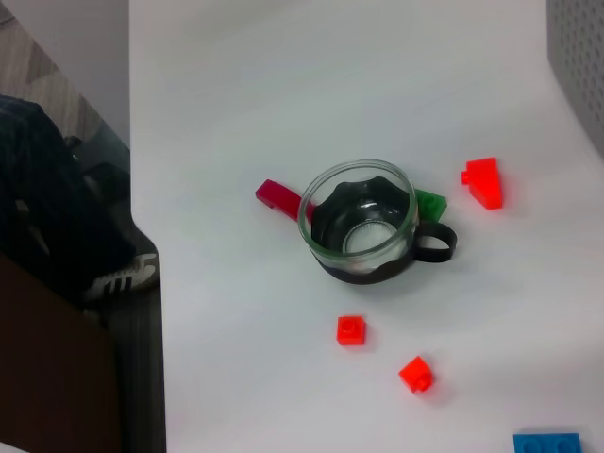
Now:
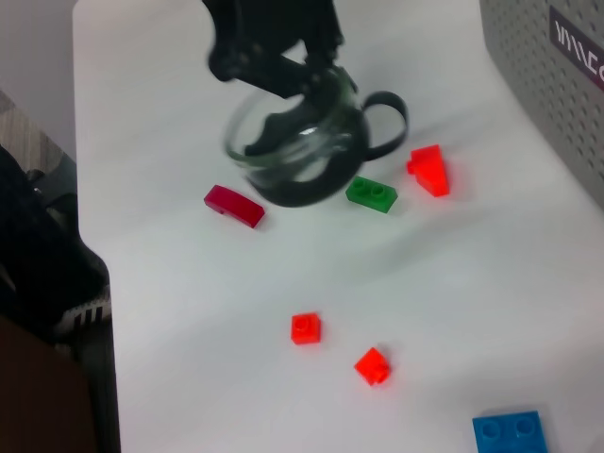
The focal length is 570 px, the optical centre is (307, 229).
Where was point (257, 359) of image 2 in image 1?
[302, 355]
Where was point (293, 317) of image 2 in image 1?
[340, 318]
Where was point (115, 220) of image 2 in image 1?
[167, 205]
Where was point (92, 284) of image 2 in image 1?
[122, 253]
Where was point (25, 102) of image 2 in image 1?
[75, 75]
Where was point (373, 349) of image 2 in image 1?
[418, 358]
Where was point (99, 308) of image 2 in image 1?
[129, 277]
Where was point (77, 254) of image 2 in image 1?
[110, 223]
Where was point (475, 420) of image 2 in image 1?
[515, 436]
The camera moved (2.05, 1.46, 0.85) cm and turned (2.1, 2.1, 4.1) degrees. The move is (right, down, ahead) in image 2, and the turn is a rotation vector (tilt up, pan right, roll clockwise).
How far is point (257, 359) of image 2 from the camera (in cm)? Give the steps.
In image 1: (302, 355)
Lens distortion: small
Corrected for the turn = (302, 355) rotated by (-2.1, -2.1, -4.1) degrees = (291, 378)
Parallax in x = 291 - 257 = 34 px
Pixels from centre = 291 - 307 = -16 px
Depth = (focal length * move right - pixels from centre * move ahead) / parallax = (570 * 2.05 - (-16) * 0.85) / 34 = (1168.5 - (-13.6)) / 34 = 1182.1 / 34 = 34.8 cm
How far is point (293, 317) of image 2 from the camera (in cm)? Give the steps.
In image 1: (340, 318)
Lens distortion: small
Corrected for the turn = (340, 318) rotated by (-2.1, -2.1, -4.1) degrees = (326, 337)
Parallax in x = 326 - 293 = 33 px
Pixels from centre = 326 - 307 = 19 px
Depth = (focal length * move right - pixels from centre * move ahead) / parallax = (570 * 2.05 - 19 * 0.85) / 33 = (1168.5 - 16.15) / 33 = 1152.35 / 33 = 34.9 cm
